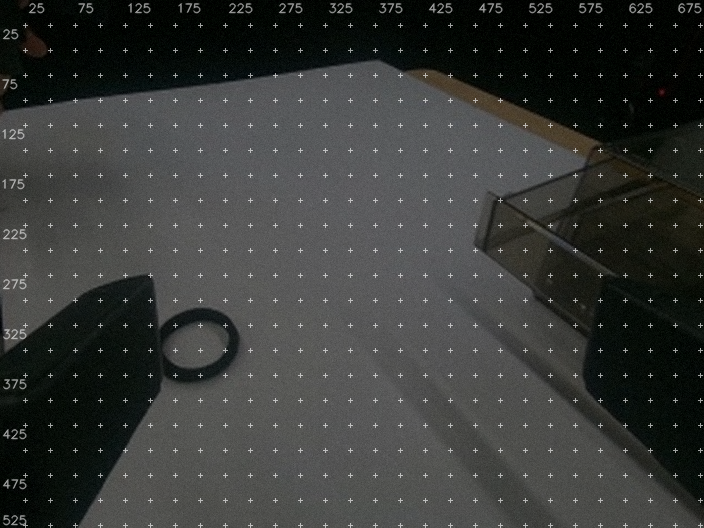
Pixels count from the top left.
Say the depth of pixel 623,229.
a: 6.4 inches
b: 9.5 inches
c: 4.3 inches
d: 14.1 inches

b: 9.5 inches

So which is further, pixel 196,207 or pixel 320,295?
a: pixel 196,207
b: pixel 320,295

a: pixel 196,207

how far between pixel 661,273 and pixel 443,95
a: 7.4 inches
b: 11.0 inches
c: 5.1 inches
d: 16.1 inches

d: 16.1 inches

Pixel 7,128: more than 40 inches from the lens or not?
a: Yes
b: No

b: No

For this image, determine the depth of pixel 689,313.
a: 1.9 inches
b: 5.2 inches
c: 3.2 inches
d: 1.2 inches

c: 3.2 inches

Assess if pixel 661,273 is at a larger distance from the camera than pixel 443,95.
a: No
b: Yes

a: No

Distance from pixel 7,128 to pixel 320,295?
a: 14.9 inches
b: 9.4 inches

a: 14.9 inches

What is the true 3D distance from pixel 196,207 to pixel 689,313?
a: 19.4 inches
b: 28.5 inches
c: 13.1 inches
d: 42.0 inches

c: 13.1 inches

